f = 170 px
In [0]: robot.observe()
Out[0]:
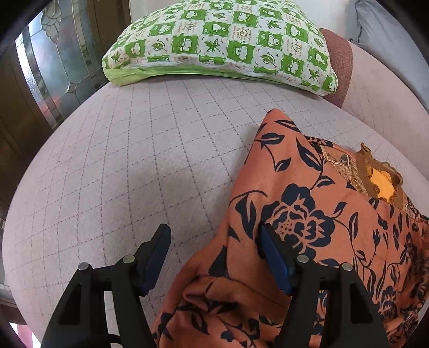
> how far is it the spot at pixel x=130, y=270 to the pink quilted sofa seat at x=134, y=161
0.136 metres.
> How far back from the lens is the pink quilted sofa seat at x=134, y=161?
0.170 metres.
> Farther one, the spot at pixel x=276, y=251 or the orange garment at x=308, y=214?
The orange garment at x=308, y=214.
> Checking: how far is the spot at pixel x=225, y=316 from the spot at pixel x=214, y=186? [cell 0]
0.112 metres.
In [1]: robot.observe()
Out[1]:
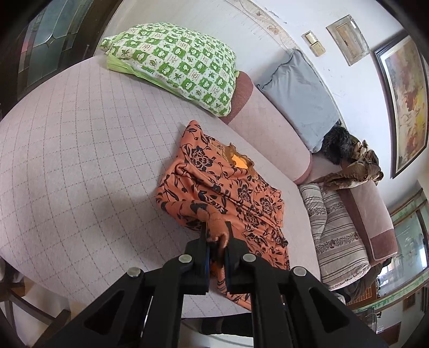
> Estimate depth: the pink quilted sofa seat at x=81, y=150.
0.208 metres.
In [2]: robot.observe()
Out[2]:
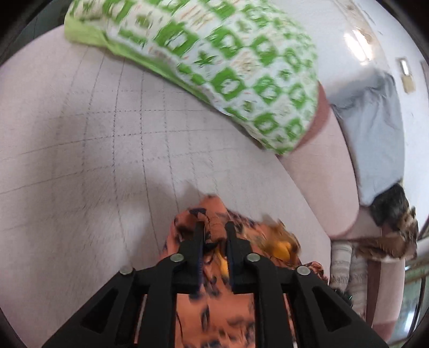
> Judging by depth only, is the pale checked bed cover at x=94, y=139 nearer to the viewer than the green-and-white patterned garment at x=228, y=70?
Yes.
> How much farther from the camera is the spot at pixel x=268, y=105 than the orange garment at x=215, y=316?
0.083 metres.
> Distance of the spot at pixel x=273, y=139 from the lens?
0.275 metres.
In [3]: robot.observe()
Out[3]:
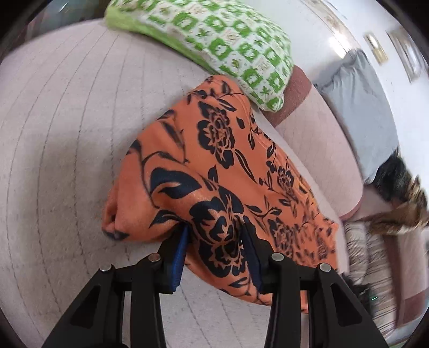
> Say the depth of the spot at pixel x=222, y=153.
0.166 metres.
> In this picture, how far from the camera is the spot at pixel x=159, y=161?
0.101 metres.
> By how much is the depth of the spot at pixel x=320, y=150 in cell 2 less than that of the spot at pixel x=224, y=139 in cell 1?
0.197 metres.
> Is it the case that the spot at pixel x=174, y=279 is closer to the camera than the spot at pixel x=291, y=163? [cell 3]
Yes.
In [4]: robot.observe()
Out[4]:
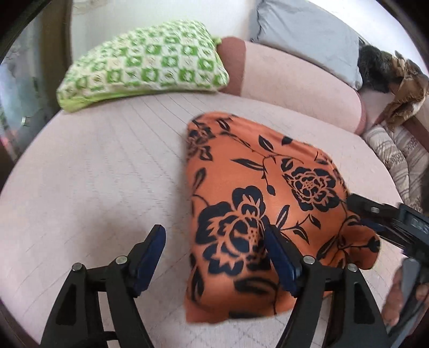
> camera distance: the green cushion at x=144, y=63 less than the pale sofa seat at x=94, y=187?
No.
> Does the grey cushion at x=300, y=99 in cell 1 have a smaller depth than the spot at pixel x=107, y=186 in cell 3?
No.
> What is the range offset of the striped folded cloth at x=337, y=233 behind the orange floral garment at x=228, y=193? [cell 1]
0.343 metres.
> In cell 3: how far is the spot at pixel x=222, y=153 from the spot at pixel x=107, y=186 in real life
0.113 metres.
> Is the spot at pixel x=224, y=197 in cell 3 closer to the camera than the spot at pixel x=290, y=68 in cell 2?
Yes.
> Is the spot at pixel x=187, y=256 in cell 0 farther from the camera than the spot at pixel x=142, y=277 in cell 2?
Yes.
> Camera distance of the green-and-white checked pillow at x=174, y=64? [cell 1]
0.387 metres.
